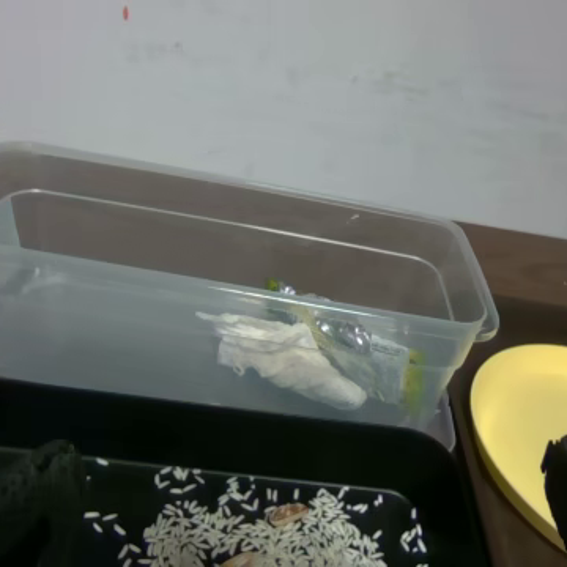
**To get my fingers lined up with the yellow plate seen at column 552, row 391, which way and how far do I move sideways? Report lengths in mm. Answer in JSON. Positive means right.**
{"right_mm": 173}

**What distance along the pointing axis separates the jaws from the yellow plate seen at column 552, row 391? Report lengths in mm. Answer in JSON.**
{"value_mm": 226}

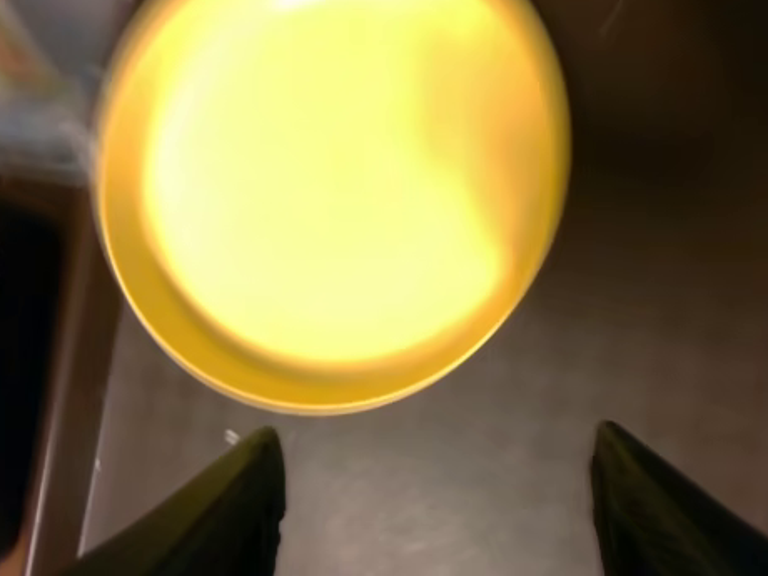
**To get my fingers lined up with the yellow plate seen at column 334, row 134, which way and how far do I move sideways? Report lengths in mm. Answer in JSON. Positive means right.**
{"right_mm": -39}

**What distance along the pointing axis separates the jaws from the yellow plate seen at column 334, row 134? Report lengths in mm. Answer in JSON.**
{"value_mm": 153}

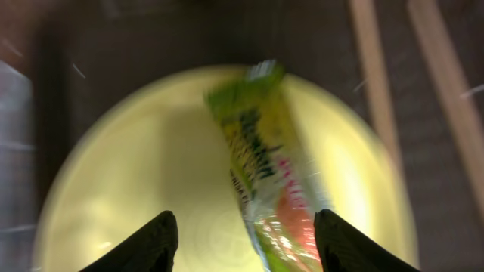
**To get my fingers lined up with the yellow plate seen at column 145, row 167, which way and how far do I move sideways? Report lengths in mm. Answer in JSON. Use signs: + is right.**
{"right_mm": -51}

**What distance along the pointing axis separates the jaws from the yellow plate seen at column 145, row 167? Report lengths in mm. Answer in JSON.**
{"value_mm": 38}

